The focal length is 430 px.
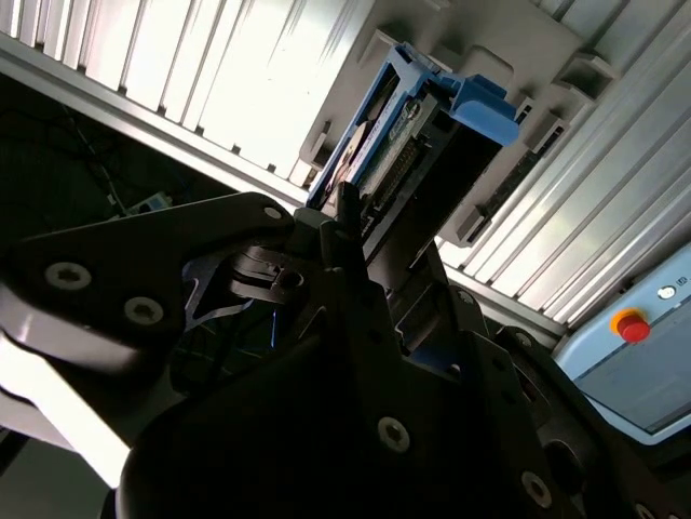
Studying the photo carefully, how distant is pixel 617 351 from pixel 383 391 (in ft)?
1.765

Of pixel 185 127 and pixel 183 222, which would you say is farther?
pixel 185 127

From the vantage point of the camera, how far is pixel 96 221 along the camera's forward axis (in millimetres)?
1412

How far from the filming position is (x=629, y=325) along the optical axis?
1.505 ft

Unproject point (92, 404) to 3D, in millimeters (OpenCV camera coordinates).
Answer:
(-38, 22, 64)

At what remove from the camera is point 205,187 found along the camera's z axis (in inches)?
52.99

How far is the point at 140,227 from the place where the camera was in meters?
0.086

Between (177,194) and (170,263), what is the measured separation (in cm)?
138.7

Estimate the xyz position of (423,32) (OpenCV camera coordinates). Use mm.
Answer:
(69, -194, 368)

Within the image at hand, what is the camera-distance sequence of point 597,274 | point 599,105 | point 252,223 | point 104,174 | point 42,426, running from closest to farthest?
1. point 42,426
2. point 252,223
3. point 599,105
4. point 597,274
5. point 104,174

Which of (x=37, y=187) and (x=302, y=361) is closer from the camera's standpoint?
(x=302, y=361)

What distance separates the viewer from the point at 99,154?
1.303 metres

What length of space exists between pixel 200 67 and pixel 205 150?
7.9cm

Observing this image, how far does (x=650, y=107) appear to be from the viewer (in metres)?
0.395

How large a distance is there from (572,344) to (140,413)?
0.534 meters

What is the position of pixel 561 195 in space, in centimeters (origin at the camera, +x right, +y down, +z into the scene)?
(22.7, -6.5, 44.1)

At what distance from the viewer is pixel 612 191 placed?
0.437m

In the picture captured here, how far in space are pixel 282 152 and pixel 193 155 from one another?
9.2cm

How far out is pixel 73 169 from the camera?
4.356 ft

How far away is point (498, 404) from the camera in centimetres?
8.4

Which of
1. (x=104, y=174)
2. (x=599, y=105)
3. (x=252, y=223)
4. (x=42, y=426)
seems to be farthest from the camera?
(x=104, y=174)

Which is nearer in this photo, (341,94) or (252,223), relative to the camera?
(252,223)

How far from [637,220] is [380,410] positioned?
0.492 meters
